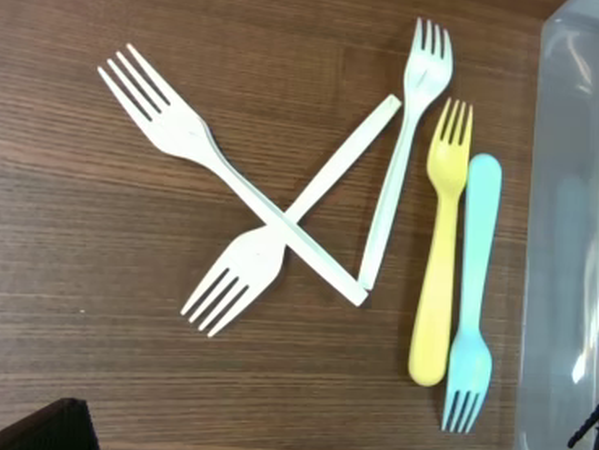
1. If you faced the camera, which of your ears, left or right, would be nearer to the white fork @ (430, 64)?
Left
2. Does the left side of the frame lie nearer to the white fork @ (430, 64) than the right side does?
No
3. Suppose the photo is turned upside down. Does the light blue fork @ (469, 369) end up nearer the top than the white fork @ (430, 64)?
Yes
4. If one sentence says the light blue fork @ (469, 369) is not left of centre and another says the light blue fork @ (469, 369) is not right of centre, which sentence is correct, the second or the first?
The first
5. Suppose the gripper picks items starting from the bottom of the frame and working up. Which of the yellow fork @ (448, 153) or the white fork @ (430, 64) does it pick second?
The white fork
